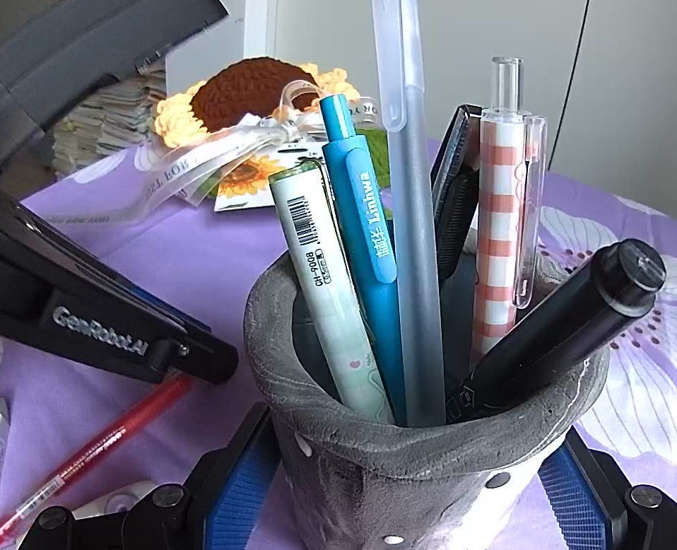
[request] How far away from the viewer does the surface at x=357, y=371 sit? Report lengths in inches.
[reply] Approximately 3.5 inches
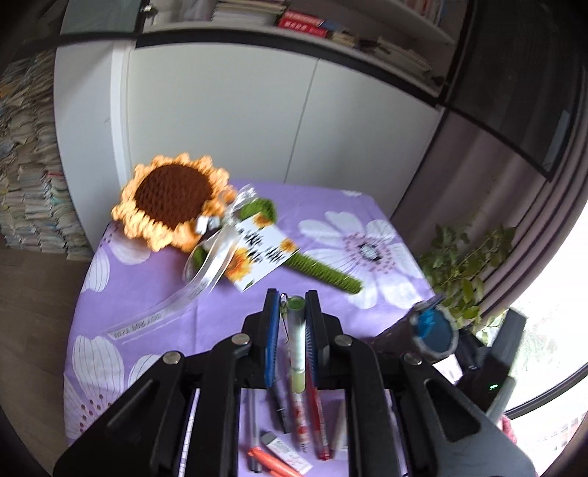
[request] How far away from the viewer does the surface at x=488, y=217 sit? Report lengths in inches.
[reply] Approximately 21.6 inches
